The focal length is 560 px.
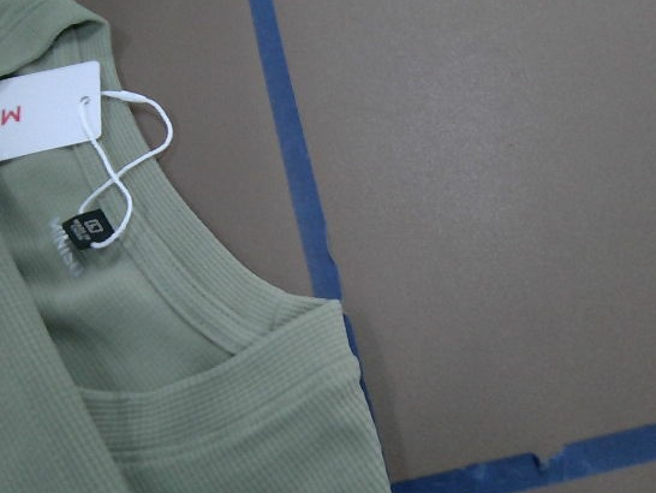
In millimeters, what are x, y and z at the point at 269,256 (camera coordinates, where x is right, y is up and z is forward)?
(-21, -4, 197)

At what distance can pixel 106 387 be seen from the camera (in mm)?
183

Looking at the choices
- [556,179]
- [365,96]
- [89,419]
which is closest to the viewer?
[89,419]

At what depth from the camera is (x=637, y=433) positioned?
0.16 m

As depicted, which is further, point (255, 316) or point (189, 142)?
point (189, 142)

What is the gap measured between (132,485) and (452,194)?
0.14 m

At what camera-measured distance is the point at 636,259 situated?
18.6 cm

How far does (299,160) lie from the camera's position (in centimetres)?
21.2

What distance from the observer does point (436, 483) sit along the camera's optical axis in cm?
16.2

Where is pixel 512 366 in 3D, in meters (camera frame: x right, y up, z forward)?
(0.058, -0.038, 0.174)

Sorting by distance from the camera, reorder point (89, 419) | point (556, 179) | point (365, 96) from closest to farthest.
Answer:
1. point (89, 419)
2. point (556, 179)
3. point (365, 96)

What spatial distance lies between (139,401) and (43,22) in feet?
0.57

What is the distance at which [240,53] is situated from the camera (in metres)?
0.23

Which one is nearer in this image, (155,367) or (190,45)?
(155,367)

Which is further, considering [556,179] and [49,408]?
[556,179]

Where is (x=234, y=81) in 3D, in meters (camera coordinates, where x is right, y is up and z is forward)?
(-0.038, 0.068, 0.229)

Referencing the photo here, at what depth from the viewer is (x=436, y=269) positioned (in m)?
0.19

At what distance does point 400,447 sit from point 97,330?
108 millimetres

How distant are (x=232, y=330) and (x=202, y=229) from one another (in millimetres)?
40

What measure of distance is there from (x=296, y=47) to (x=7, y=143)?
122 millimetres

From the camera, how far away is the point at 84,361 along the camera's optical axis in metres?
0.19

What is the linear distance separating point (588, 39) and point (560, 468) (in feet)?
0.54

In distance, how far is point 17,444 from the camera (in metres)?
0.17
